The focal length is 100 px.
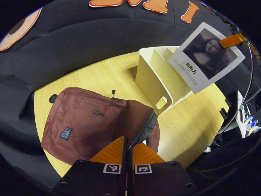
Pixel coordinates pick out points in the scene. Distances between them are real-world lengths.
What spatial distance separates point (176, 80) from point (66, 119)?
0.411 metres

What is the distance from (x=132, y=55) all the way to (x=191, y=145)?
66.6cm

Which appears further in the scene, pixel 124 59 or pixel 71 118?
pixel 124 59

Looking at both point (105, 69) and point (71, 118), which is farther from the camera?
point (105, 69)

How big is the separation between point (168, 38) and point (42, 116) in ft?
3.113

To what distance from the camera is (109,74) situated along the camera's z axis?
478mm

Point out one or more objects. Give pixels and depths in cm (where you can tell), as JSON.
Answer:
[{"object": "black cable", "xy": [251, 73]}, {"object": "white bookshelf", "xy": [156, 77], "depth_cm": 29.1}, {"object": "wooden table", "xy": [191, 126], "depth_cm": 38.0}, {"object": "maroon schoolbag", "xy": [77, 122], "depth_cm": 27.0}]

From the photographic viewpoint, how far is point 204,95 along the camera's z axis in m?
0.484

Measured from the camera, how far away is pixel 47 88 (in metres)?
0.384

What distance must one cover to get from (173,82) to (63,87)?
506 millimetres

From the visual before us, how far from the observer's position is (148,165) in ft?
0.207

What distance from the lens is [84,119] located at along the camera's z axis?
27.9 centimetres

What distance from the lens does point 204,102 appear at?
0.457 meters

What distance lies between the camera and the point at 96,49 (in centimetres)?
38.5

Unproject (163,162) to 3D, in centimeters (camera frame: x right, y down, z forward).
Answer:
(3.3, 7.1, 7.1)

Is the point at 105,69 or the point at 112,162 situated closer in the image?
the point at 112,162

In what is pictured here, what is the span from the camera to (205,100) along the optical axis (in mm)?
466

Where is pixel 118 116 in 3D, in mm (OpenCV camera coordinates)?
(-38, 72, 310)
